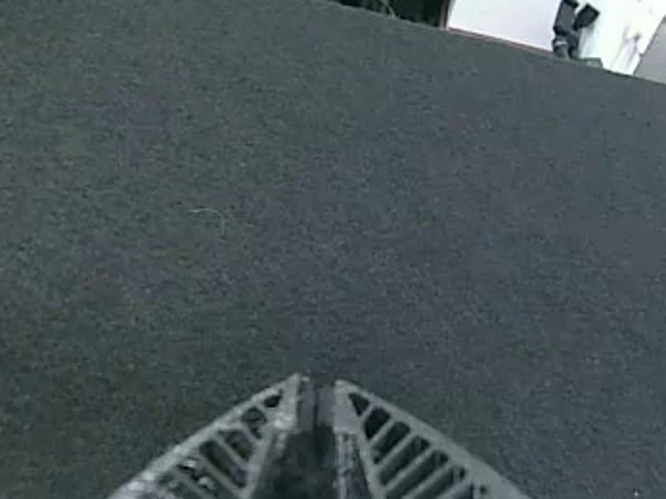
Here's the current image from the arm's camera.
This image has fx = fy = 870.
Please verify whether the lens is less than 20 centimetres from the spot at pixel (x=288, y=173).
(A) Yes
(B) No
(B) No

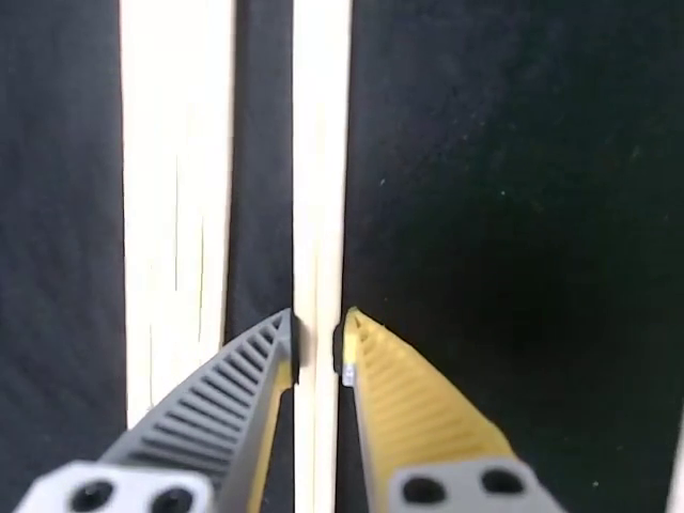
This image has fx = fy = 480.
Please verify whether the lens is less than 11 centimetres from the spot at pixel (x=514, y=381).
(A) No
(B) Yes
(A) No

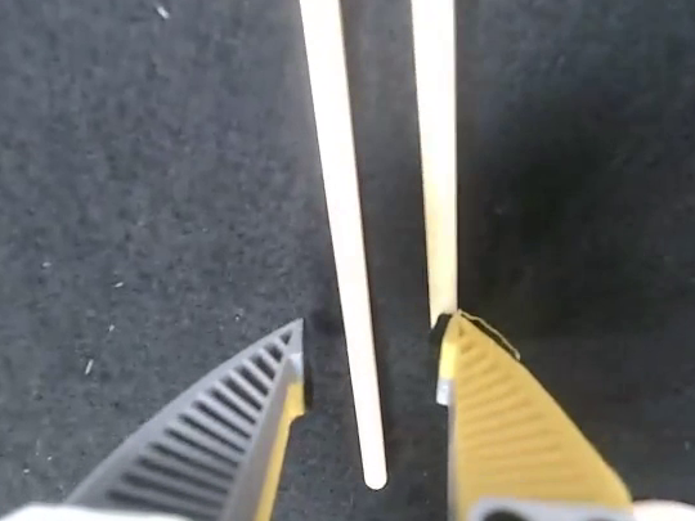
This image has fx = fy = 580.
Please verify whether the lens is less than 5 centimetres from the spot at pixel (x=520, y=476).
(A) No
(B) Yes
(A) No

